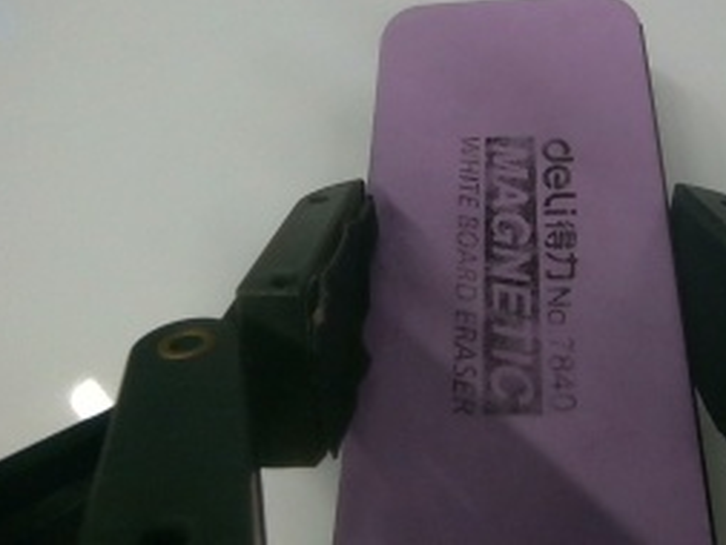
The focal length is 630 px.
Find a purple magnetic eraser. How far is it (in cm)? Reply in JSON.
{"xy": [520, 446], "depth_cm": 7.7}
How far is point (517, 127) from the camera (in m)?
0.095
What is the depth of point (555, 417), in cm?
7.8
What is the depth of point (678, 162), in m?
0.137
